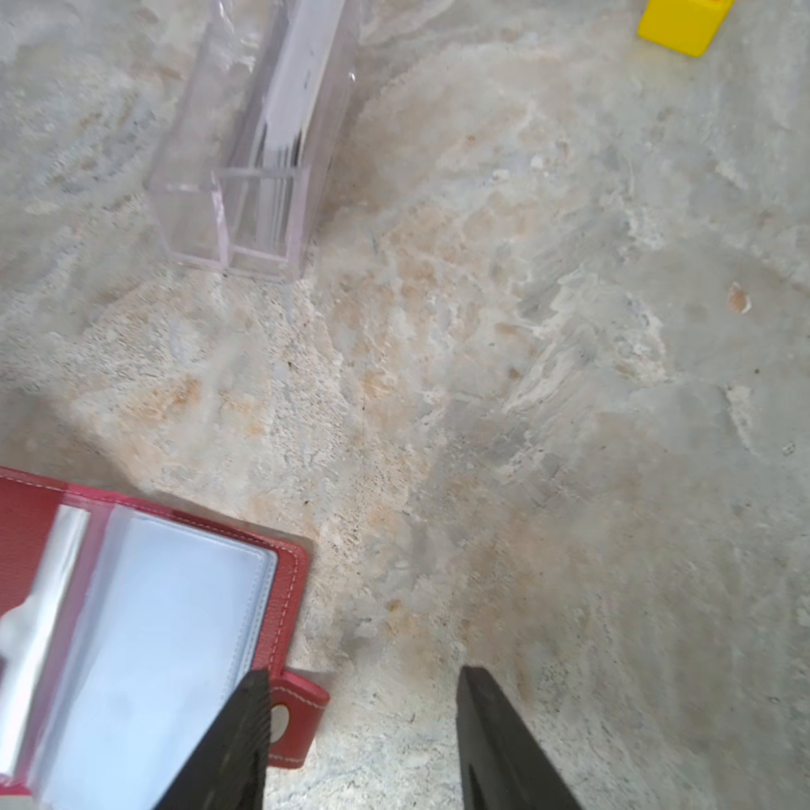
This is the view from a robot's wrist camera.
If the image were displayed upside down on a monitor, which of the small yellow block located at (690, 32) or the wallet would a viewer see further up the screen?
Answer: the wallet
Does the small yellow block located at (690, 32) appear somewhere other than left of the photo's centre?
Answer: yes
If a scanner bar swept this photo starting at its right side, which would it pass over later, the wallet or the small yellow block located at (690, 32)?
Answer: the wallet
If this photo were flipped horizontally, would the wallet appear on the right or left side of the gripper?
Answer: right
